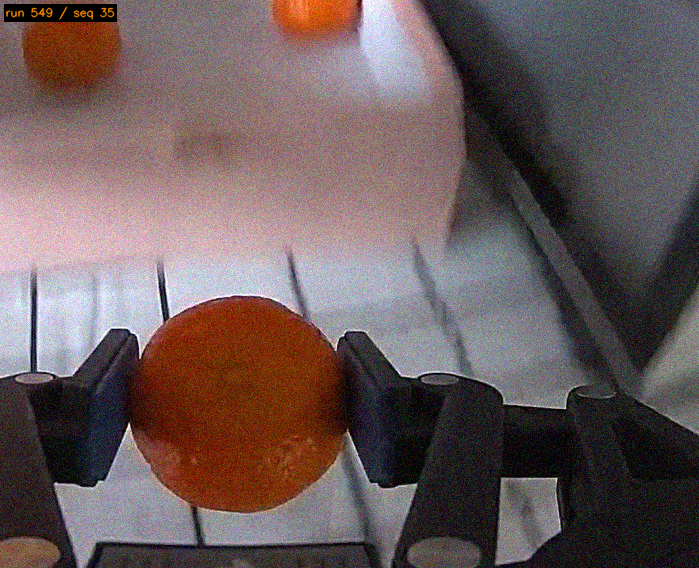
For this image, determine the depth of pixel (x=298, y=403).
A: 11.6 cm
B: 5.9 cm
A: 11.6 cm

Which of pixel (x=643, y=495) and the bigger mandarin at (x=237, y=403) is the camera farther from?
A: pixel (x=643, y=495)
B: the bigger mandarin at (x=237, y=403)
B: the bigger mandarin at (x=237, y=403)

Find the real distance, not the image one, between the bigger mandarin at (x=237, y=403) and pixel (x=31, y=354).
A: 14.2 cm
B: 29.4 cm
A: 14.2 cm

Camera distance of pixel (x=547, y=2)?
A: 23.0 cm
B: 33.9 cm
A: 23.0 cm

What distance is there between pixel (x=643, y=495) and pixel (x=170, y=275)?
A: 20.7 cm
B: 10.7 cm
A: 20.7 cm

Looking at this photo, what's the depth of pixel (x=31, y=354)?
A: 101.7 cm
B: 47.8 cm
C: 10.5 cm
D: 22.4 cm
D: 22.4 cm

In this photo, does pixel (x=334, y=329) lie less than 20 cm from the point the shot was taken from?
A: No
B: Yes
A: No

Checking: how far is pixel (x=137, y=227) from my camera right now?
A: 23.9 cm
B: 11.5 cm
A: 23.9 cm

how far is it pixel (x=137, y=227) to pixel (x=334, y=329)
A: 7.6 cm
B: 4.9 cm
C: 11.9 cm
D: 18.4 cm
A: 7.6 cm

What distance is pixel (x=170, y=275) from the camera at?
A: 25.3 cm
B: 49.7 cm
A: 25.3 cm

